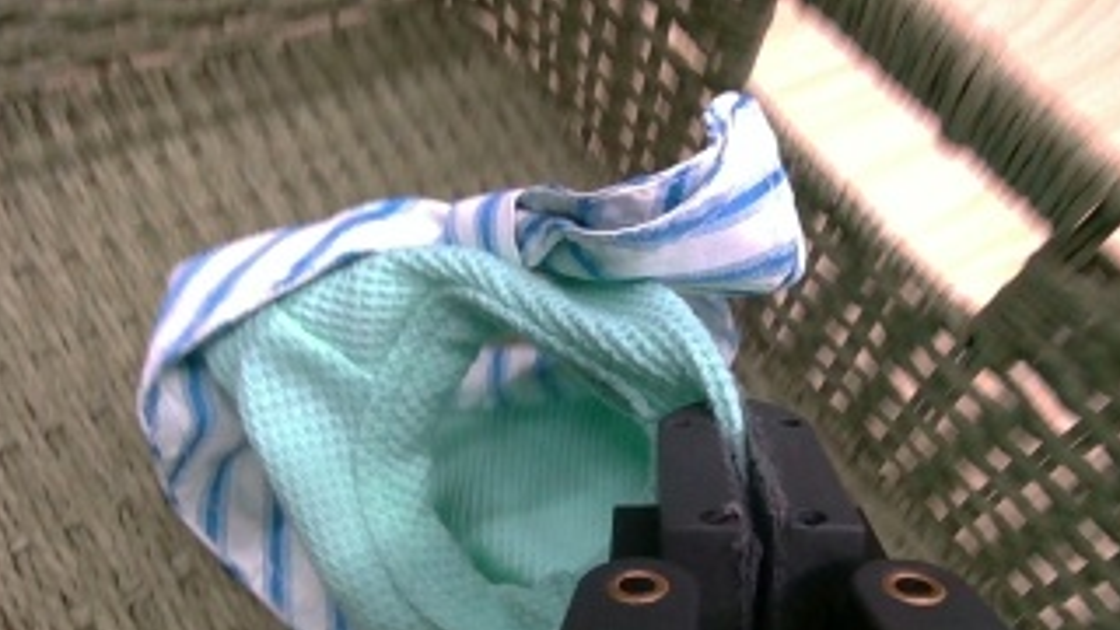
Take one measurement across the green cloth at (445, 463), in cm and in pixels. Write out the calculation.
Real size ≈ 7.1 cm
Opposite edges: (306, 541), (698, 323)
Size in pixels = sqrt((698 - 306)^2 + (541 - 323)^2) = 449 px
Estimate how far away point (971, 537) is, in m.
0.203
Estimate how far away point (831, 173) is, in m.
0.183
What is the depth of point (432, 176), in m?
0.246
